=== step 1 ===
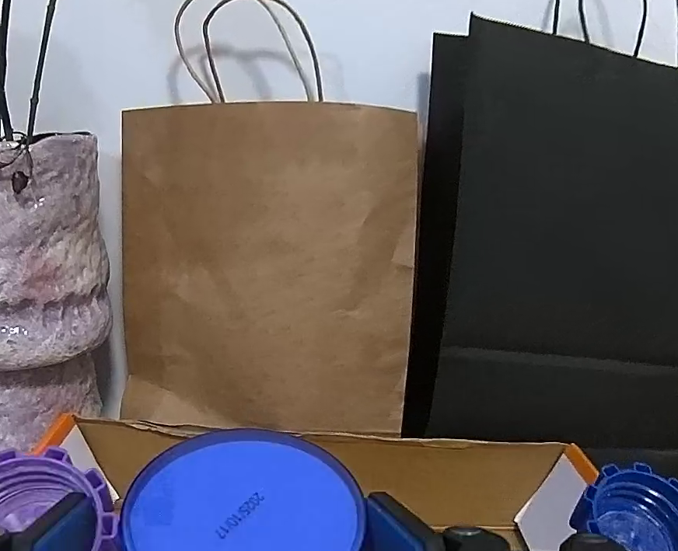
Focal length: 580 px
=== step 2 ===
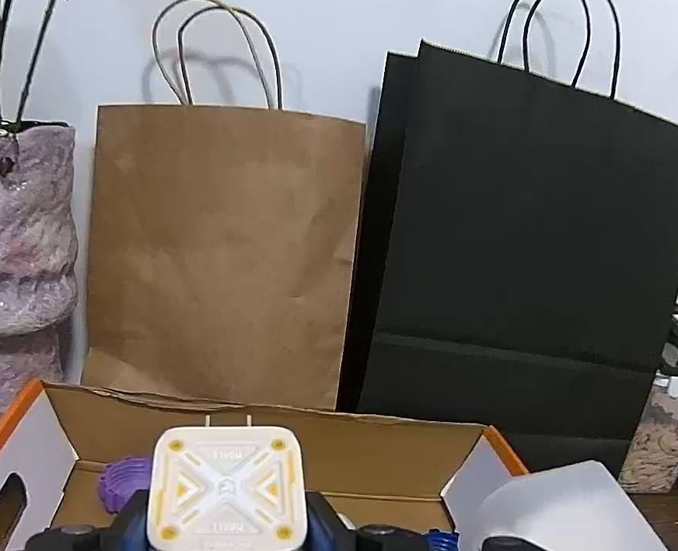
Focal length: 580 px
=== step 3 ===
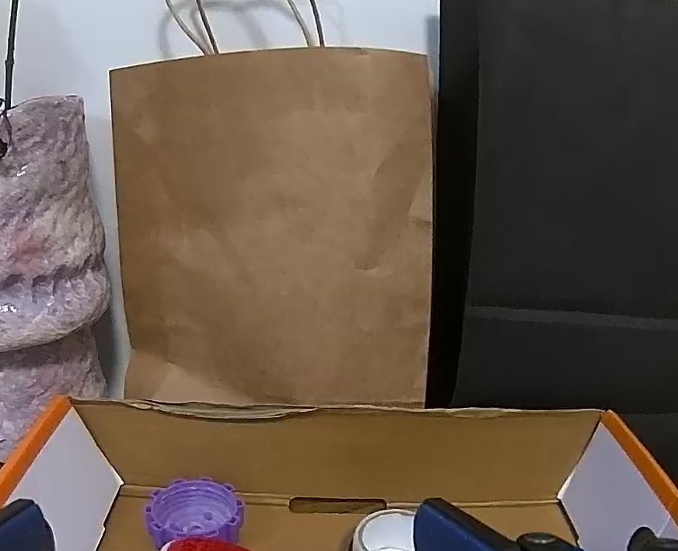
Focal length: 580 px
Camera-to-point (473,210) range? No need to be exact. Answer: approximately 30 cm
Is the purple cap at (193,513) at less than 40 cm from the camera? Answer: yes
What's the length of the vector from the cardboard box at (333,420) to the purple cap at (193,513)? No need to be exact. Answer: approximately 9 cm
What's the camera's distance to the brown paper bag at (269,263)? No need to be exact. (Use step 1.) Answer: approximately 37 cm
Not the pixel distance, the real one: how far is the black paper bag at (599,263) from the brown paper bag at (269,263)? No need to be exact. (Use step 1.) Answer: approximately 21 cm
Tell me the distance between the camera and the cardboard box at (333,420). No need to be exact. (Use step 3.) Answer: approximately 31 cm
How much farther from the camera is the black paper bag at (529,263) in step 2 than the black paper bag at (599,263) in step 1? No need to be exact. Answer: 6 cm
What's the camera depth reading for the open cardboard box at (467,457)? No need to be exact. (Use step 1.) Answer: approximately 34 cm
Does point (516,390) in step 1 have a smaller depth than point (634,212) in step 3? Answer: no
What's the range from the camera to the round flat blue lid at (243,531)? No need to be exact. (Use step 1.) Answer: approximately 13 cm
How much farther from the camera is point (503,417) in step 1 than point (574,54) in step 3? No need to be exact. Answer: 7 cm
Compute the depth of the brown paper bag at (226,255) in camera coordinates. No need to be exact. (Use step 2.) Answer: approximately 41 cm
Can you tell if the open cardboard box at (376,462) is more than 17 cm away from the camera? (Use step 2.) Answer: yes
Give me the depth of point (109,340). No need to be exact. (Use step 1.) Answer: approximately 43 cm
